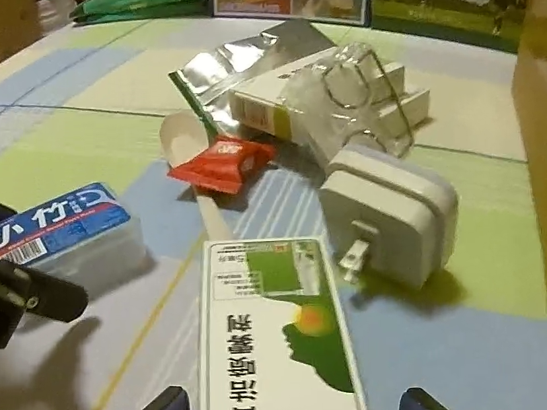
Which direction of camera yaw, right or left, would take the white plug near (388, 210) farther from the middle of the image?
left
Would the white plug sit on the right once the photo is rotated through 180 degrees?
no
